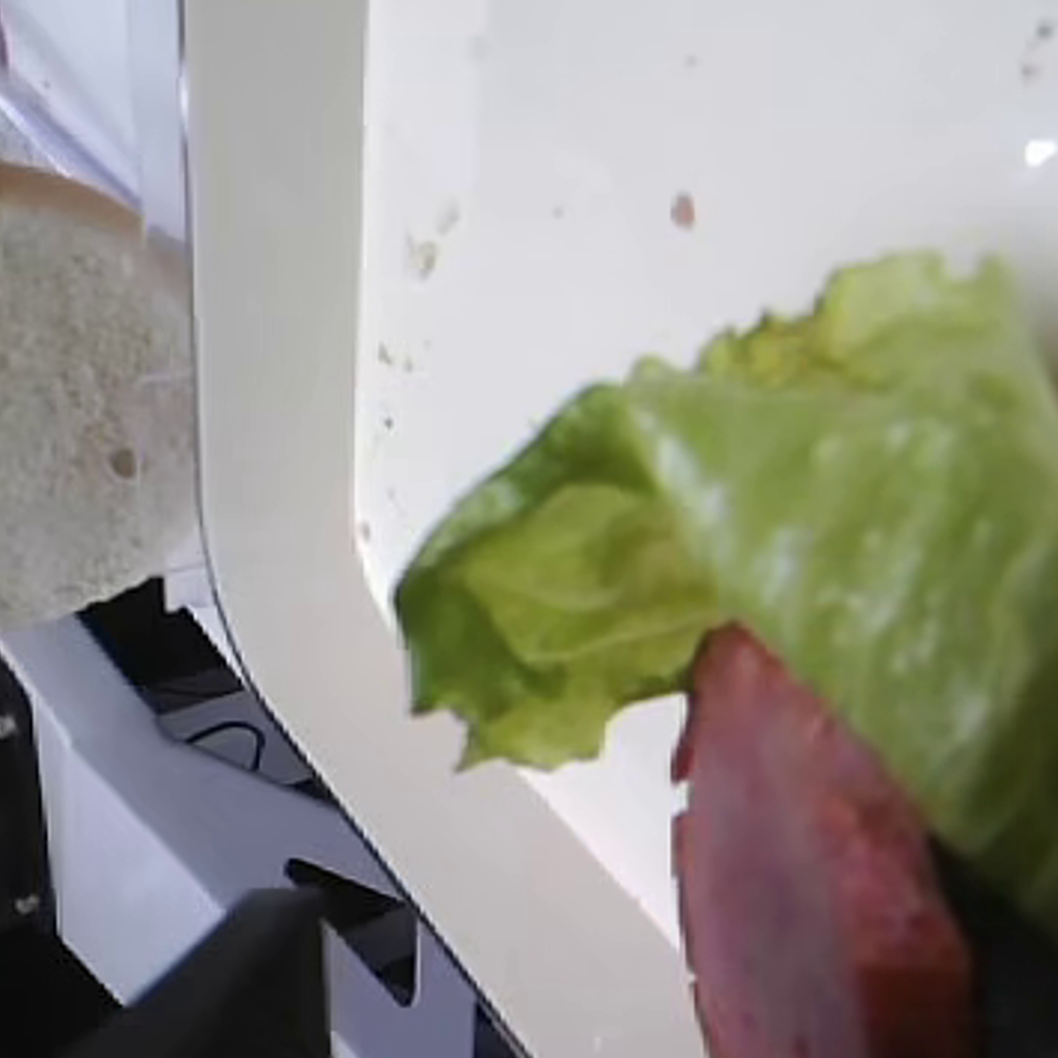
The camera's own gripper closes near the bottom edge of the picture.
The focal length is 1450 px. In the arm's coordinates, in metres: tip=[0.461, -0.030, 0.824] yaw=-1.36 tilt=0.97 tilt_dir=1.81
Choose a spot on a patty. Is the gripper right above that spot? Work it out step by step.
Patty: pixel (818, 1038)
Going straight down, the gripper lands at: (741, 957)
Gap right in the picture ≈ 0.014 m
Gap up in the picture ≈ 0.002 m
Picture right, in the arm's axes = (cos(yaw), sin(yaw)) = (cos(-1.36), sin(-1.36)) = (0.209, -0.978)
Picture up, in the arm's axes = (-sin(yaw), cos(yaw)) = (0.978, 0.209)
Move = gap right × picture right + gap up × picture up = 0.014 × (0.209, -0.978) + 0.002 × (0.978, 0.209) = (0.005, -0.013) m
New position = tip + move = (0.461, -0.030) + (0.005, -0.013) = (0.466, -0.043) m
Distance to move = √(0.005² + (-0.013)²) = 0.014 m
Lined up (within 0.02 m)? 0.014 < 0.02, so yes
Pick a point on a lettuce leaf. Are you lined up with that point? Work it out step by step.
Lettuce leaf: pixel (830, 561)
Going straight down, the gripper lands at: (741, 957)
Gap right in the picture ≈ 0.007 m
Gap up in the picture ≈ 0.039 m
Picture right, in the arm's axes = (cos(yaw), sin(yaw)) = (cos(-1.36), sin(-1.36)) = (0.209, -0.978)
Picture up, in the arm's axes = (-sin(yaw), cos(yaw)) = (0.978, 0.209)
Move = gap right × picture right + gap up × picture up = 0.007 × (0.209, -0.978) + 0.039 × (0.978, 0.209) = (0.040, 0.001) m
New position = tip + move = (0.461, -0.030) + (0.040, 0.001) = (0.501, -0.029) m
Distance to move = √(0.040² + 0.001²) = 0.040 m
Lined up (within 0.02 m)? 0.040 ≥ 0.02, so no
